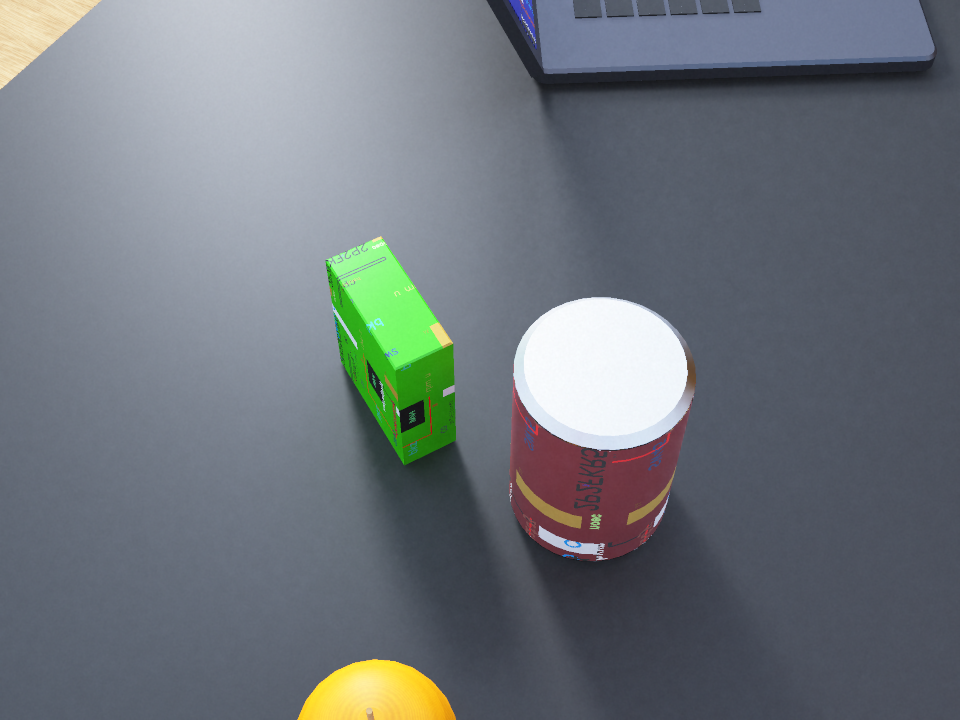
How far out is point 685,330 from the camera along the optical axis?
684 millimetres

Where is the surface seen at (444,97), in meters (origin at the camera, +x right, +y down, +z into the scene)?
(-0.021, -0.152, 0.775)

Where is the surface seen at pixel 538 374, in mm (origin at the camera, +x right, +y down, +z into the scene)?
(23, 6, 538)

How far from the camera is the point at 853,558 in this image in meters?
0.613

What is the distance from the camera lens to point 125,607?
60.0 centimetres

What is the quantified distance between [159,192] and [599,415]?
32.5 centimetres

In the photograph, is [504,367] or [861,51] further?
[861,51]

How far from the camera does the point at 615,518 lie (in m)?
0.574

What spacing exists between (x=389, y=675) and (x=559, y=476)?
105mm

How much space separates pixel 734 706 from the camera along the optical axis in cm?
57.5

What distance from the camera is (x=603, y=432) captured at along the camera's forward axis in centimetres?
52.3

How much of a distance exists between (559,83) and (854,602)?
1.131 feet

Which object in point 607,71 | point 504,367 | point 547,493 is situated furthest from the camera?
point 607,71

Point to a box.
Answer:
(393, 349)

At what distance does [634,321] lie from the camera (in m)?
0.552

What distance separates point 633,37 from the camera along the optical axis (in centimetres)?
78.5

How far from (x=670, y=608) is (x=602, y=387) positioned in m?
0.125
